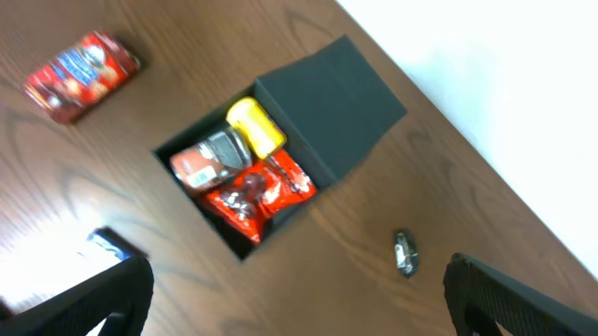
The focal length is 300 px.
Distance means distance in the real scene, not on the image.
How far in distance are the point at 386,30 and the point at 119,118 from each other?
504mm

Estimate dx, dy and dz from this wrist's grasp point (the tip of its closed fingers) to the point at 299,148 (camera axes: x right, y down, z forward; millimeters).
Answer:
(5, -62, 373)

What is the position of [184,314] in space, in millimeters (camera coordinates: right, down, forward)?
(-166, 220, 449)

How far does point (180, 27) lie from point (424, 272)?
614mm

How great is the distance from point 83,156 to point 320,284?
420 mm

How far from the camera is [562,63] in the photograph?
1.397 ft

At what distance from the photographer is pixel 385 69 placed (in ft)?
1.98

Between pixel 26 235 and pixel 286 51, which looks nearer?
pixel 26 235

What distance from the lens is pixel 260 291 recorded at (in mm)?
479

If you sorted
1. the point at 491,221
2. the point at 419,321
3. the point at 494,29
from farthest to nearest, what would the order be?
the point at 491,221 → the point at 419,321 → the point at 494,29

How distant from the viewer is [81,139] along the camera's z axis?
45.6 centimetres

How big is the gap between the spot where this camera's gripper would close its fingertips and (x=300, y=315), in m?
0.44

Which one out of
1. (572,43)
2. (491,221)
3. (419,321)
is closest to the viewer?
(572,43)

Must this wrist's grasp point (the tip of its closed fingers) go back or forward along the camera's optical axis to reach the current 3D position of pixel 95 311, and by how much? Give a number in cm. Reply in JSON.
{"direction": "back", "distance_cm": 2.4}

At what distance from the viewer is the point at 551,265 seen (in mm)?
618

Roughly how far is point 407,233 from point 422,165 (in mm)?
138

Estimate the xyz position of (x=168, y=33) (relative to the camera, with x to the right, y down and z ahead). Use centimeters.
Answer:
(-21.8, -22.8, 51.4)

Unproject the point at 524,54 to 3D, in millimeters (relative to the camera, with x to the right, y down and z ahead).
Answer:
(342, -168, 449)

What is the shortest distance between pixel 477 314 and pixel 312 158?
38.6 centimetres

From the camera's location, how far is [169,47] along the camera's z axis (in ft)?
1.67

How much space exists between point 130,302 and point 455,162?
0.64 meters

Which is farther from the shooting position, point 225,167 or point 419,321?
point 419,321

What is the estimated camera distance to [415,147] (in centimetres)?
59.0

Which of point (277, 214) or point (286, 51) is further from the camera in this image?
point (286, 51)

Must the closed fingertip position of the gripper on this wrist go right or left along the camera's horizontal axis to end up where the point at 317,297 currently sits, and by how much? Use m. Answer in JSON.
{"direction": "right", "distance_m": 0.035}

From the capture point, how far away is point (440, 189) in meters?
0.59

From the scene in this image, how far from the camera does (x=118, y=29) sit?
49.6 centimetres
